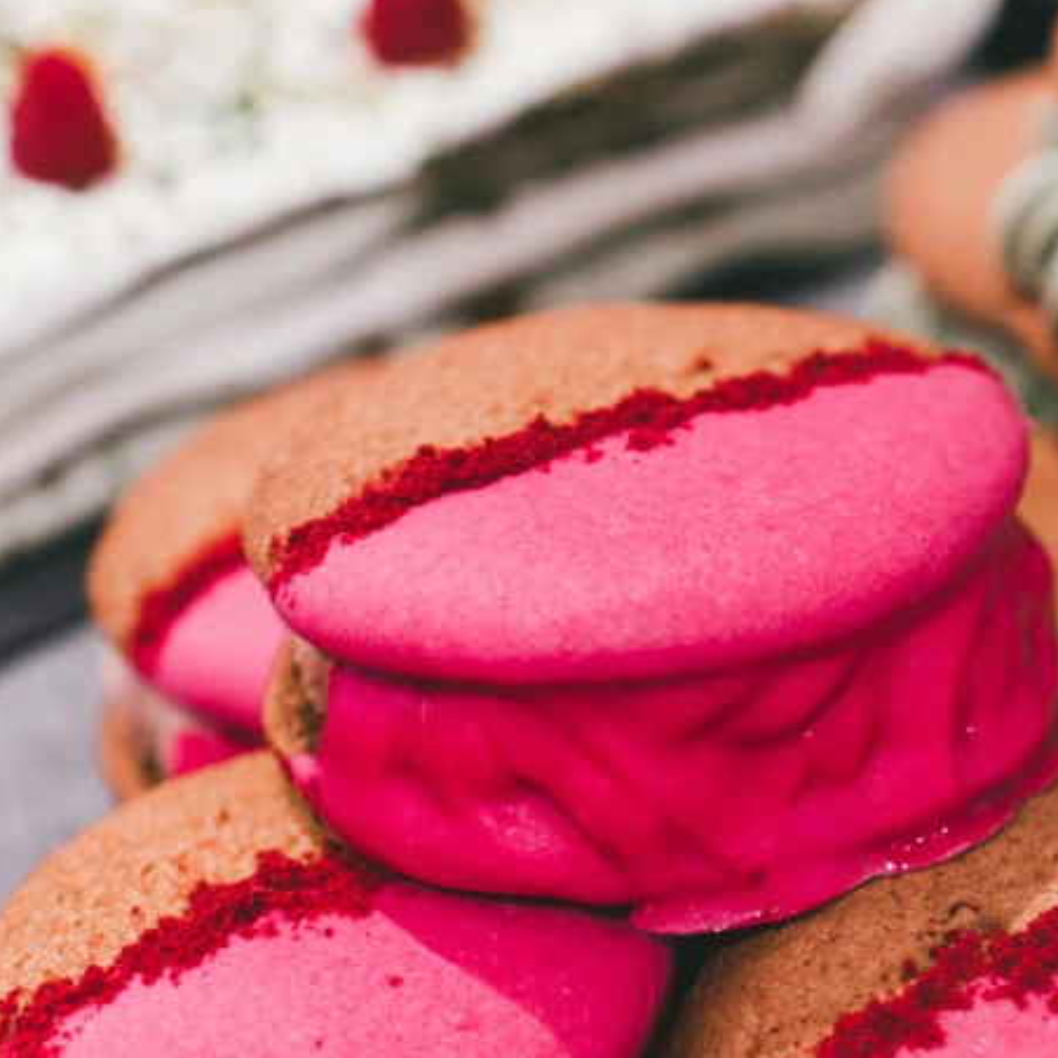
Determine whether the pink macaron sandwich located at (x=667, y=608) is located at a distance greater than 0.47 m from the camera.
no
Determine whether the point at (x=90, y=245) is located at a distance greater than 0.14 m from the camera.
yes
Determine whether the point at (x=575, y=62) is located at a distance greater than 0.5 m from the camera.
no
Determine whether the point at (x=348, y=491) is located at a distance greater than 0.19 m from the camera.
yes
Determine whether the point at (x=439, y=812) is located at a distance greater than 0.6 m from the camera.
no
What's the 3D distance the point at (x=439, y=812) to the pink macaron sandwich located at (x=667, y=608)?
Estimated: 0.030 m.
